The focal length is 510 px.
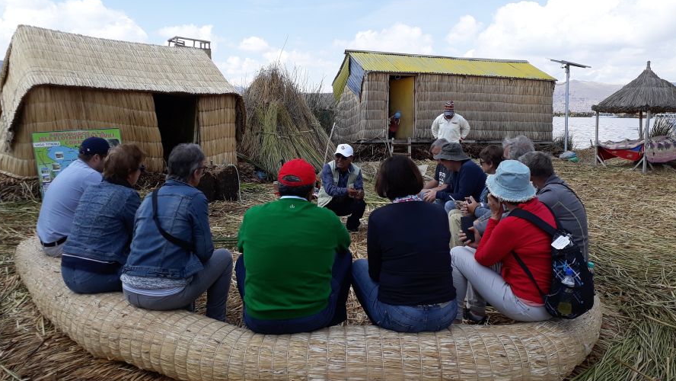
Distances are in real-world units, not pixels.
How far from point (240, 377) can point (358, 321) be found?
3.62 ft

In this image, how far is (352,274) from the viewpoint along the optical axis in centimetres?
303

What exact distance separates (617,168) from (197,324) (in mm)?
11403

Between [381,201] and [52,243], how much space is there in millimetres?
4681

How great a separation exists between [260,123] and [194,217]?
776 centimetres

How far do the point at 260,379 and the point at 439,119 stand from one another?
8.70 metres

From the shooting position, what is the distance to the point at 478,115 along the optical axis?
14577 millimetres

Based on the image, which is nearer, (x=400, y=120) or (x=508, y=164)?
(x=508, y=164)

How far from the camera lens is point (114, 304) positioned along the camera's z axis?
3.05 metres

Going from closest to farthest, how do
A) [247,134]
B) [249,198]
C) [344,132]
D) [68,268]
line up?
[68,268]
[249,198]
[247,134]
[344,132]

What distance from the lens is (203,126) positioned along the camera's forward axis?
8.76 m

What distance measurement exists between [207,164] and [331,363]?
666 centimetres

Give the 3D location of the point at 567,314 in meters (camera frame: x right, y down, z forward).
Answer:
(1.21, 0.65, 2.67)

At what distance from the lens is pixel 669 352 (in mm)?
2919

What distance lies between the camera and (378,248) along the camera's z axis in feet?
8.73

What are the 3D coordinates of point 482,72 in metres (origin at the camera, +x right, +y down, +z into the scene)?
(4.18, -3.43, 14.73)

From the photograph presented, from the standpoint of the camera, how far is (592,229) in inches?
227

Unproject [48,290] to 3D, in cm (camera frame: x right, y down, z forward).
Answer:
(-193, 67, 343)

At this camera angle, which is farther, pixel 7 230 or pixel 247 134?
pixel 247 134

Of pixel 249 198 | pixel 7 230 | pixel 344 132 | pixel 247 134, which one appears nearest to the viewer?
pixel 7 230

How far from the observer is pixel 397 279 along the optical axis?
8.65 ft

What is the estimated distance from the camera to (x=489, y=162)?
4.35m

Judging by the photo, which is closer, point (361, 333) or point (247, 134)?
point (361, 333)
